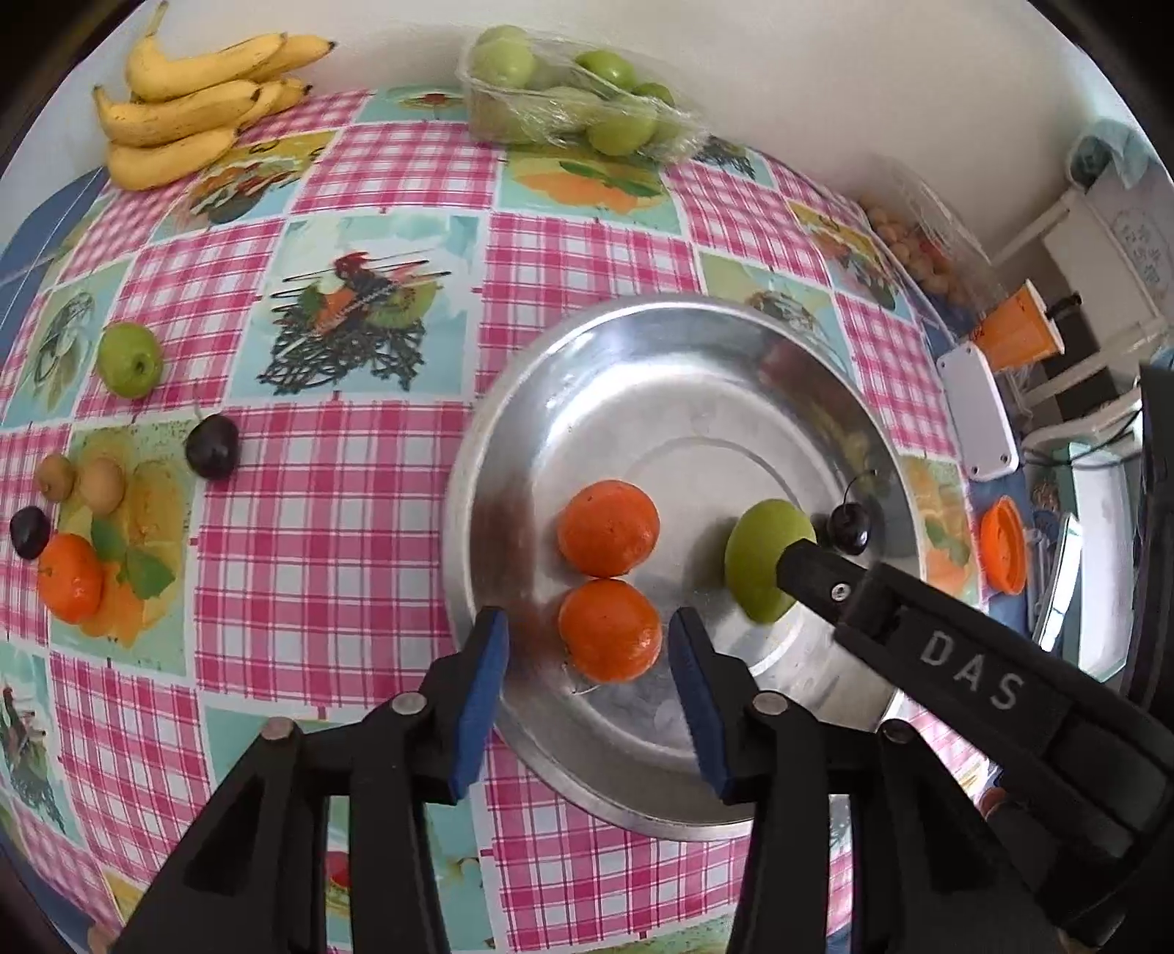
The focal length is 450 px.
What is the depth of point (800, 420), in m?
0.224
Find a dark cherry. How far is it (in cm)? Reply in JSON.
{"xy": [850, 530], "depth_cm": 20.0}
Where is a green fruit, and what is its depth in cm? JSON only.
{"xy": [764, 558], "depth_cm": 16.4}
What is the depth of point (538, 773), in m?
0.125
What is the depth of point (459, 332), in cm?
19.2
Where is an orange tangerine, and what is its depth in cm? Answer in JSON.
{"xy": [610, 639], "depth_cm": 14.3}
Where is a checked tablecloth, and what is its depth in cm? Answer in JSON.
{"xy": [353, 514], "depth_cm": 16.1}
